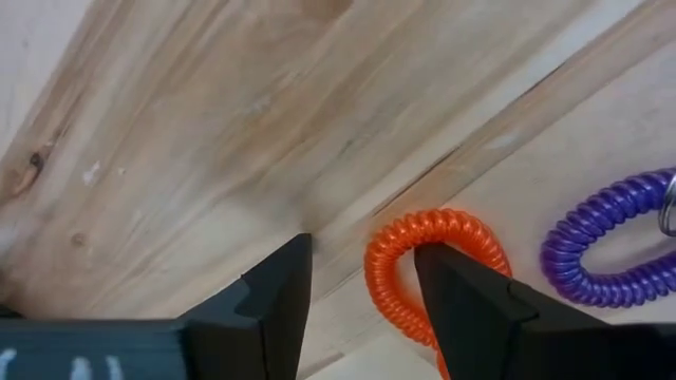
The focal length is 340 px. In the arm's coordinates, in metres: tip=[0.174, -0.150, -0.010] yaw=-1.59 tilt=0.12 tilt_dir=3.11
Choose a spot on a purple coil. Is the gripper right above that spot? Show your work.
Purple coil: pixel (632, 196)
Where the gripper would land: (372, 253)
Offset right in the picture ≈ 0.072 m
Offset up in the picture ≈ 0.022 m
Picture right, in the arm's axes = (cos(yaw), sin(yaw)) = (cos(-1.59), sin(-1.59)) = (-0.019, -1.000)
Picture up, in the arm's axes = (-sin(yaw), cos(yaw)) = (1.000, -0.019)
Move = offset right * picture right + offset up * picture up = 0.072 * (-0.019, -1.000) + 0.022 * (1.000, -0.019) = (0.021, -0.072) m
Target = tip + move = (0.174, -0.150) + (0.021, -0.072) = (0.195, -0.222) m
Length of the move = sqrt(0.021^2 + (-0.072)^2) = 0.075 m
Lined up (within 0.02 m)? 0.075 >= 0.02, so no
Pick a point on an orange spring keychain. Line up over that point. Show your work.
Orange spring keychain: pixel (447, 226)
Where the gripper would land: (372, 253)
Offset right in the picture ≈ 0.022 m
Offset up in the picture ≈ 0.011 m
Picture right, in the arm's axes = (cos(yaw), sin(yaw)) = (cos(-1.59), sin(-1.59)) = (-0.019, -1.000)
Picture up, in the arm's axes = (-sin(yaw), cos(yaw)) = (1.000, -0.019)
Move = offset right * picture right + offset up * picture up = 0.022 * (-0.019, -1.000) + 0.011 * (1.000, -0.019) = (0.011, -0.022) m
Target = tip + move = (0.174, -0.150) + (0.011, -0.022) = (0.185, -0.172) m
Length of the move = sqrt(0.011^2 + (-0.022)^2) = 0.025 m
Lined up before moving (within 0.02 m)? 0.025 >= 0.02, so no
